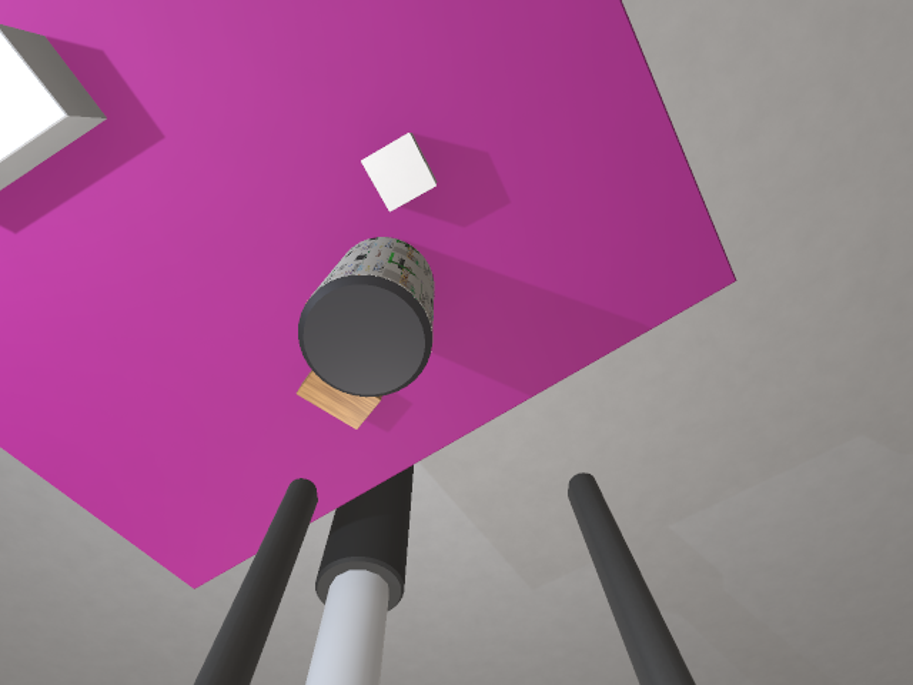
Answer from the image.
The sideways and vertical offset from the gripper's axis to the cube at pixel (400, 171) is 2.6 cm to the left and 10.3 cm up.
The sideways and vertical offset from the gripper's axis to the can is 3.8 cm to the left and 2.9 cm up.
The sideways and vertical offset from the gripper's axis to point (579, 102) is 9.3 cm to the right and 14.6 cm up.
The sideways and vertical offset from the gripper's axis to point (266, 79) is 11.2 cm to the left and 15.8 cm up.
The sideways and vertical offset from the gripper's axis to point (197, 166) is 16.7 cm to the left and 10.6 cm up.
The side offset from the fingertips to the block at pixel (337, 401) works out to 8.7 cm to the left.
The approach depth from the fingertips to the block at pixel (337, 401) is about 19.8 cm.
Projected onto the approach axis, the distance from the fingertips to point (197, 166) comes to 20.8 cm.
